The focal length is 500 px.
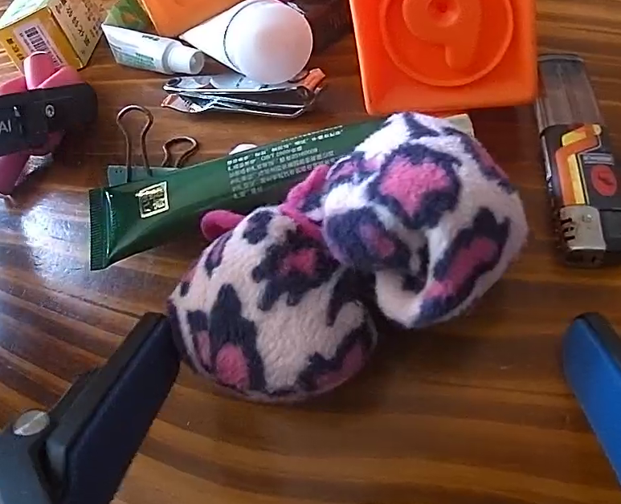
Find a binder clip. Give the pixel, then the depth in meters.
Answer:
(140, 145), 0.194 meters

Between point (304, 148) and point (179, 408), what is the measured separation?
84mm

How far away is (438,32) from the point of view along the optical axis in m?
0.123

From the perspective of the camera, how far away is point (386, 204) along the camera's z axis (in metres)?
0.098

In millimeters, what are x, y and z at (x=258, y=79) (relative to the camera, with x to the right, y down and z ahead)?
(-19, -58, 160)

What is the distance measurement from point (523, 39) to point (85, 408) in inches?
5.55

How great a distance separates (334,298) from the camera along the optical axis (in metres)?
0.105

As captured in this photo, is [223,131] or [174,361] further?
[223,131]

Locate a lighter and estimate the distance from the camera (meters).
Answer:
[582,169], 0.126 meters

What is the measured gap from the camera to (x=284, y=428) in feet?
0.410

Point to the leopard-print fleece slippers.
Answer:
(349, 266)

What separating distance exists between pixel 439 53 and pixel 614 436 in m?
0.109

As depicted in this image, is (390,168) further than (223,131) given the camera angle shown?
No

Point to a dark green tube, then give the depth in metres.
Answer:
(236, 185), 0.143 metres

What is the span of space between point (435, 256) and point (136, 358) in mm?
67

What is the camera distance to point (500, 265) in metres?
0.102

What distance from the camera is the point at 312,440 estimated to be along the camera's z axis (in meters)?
0.122

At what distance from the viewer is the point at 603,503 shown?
3.67 inches

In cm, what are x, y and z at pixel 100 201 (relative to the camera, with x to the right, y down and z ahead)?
(-7.0, -1.5, 15.5)

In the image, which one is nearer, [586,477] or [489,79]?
[586,477]

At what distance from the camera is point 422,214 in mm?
95
